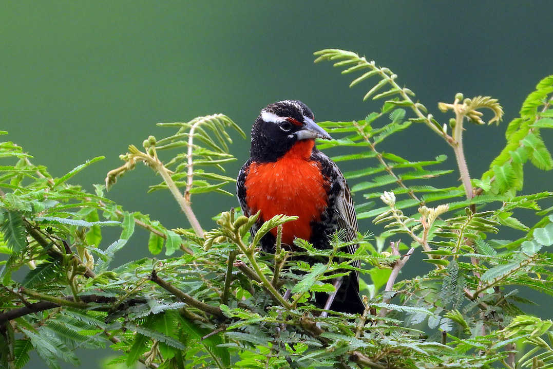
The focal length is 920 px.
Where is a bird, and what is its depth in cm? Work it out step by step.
Pixel: (298, 191)
Edges: (265, 108), (350, 313)
Apparent size = sqrt((350 - 265)^2 + (313 - 108)^2) = 222 px
Physical size: about 18.6 cm
Depth = focal length * physical size / apparent size = 920 * 18.6 / 222 = 77.1 cm
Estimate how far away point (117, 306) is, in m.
0.515
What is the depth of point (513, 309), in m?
0.582
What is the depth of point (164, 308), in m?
0.505
